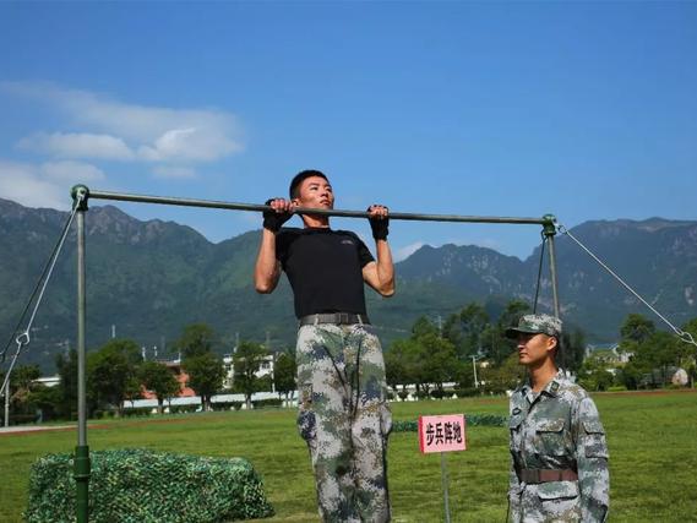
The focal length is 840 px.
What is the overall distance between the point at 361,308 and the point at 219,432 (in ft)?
109

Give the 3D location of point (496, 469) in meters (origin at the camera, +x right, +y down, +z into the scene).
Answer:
(2.82, 3.96, 15.88)

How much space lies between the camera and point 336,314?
4385 mm

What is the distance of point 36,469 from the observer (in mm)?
11377

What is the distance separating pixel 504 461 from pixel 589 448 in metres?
13.6

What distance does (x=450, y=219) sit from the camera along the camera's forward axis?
6.35 m

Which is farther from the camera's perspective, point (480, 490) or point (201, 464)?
point (480, 490)

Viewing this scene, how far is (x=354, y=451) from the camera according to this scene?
4176 millimetres

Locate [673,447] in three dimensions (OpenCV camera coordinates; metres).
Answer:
(7.12, 4.08, 18.27)

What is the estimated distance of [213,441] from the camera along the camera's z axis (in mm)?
30117

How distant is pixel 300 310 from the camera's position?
4493 millimetres

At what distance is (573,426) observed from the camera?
445 centimetres

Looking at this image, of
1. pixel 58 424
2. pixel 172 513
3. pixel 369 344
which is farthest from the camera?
pixel 58 424

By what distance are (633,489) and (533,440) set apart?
28.8ft

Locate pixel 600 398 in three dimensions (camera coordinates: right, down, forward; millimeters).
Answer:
(16781, 9125, 55506)

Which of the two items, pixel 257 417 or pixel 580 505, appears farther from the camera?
pixel 257 417

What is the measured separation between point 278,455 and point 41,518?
35.6ft

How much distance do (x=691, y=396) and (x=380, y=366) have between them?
1964 inches

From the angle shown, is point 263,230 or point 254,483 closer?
point 263,230

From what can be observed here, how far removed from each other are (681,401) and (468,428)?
19.1m

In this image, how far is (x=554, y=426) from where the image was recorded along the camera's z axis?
4.48 m

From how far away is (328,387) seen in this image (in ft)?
13.7

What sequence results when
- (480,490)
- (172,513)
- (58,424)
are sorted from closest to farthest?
(172,513)
(480,490)
(58,424)
